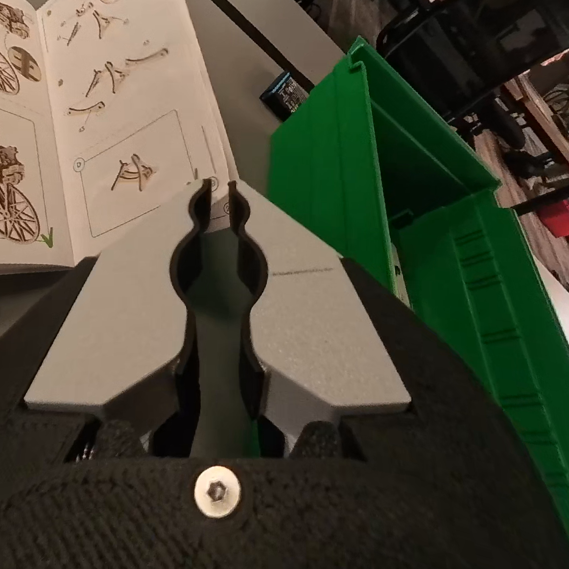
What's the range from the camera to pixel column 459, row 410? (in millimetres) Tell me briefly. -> In camera coordinates, pixel column 459, row 410 has a depth of 73 millimetres.
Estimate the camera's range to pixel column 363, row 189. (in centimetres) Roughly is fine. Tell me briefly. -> Measured from the camera, pixel column 363, row 189 is 21 centimetres away.
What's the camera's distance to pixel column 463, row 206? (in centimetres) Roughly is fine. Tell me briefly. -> The camera sees pixel column 463, row 206 at a depth of 40 centimetres.
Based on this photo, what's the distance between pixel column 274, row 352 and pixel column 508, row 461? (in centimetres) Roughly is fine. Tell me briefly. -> The distance separating pixel column 274, row 352 and pixel column 508, row 461 is roughly 4 centimetres.
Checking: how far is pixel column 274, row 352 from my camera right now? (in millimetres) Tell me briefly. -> From the lens, pixel column 274, row 352 is about 77 millimetres away.
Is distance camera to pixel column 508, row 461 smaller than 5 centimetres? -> nope
